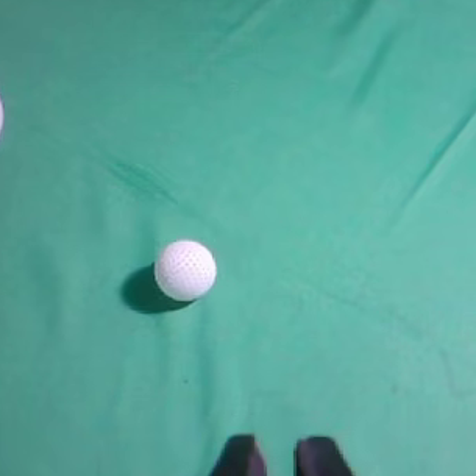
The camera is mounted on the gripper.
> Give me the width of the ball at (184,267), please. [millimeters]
40 mm
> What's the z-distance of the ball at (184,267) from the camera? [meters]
0.494 m
